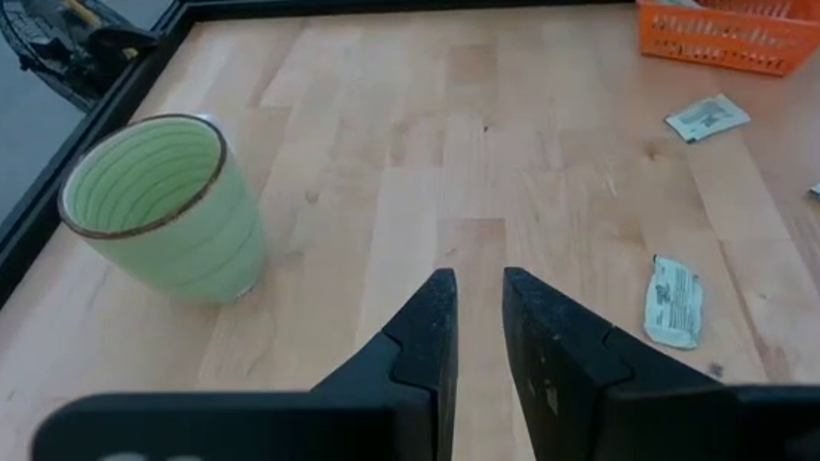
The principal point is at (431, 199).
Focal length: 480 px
Where in 3D space is the green mug, relative to the camera? Use the camera axes x right, y down, z forward and give the answer in cm.
Answer: (-17.2, 0.1, 29.7)
